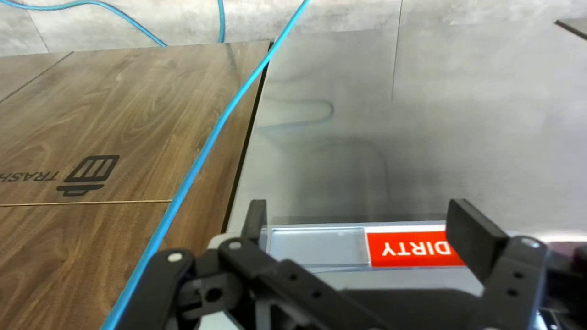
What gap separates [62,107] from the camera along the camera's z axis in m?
0.578

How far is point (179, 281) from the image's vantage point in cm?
9.6

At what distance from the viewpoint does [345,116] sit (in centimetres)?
46.7

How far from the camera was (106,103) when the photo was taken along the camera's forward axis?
578 millimetres

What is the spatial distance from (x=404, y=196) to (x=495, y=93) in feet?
0.889

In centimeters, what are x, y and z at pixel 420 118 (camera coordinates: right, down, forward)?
(16.6, -6.5, 44.8)

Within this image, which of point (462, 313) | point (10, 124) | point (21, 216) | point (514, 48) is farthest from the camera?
point (514, 48)

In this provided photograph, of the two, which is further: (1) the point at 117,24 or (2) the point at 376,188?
(1) the point at 117,24

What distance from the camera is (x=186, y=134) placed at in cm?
48.1

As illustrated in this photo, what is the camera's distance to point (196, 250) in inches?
12.65

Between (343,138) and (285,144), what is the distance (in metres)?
0.074

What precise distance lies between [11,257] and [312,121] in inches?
14.24

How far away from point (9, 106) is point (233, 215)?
0.540 m

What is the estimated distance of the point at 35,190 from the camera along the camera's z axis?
40.6cm

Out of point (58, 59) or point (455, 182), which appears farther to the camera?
point (58, 59)

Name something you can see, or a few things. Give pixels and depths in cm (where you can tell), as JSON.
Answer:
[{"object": "slim tag", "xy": [363, 247], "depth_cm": 28.4}, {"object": "blue cable", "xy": [210, 137]}, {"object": "red dirty indicator", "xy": [411, 249], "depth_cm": 27.9}, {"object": "greyish panel", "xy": [319, 246], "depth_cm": 28.8}]

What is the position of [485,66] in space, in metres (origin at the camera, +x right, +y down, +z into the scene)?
(0.316, -0.168, 0.562)

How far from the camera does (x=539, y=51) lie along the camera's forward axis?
59.6 centimetres
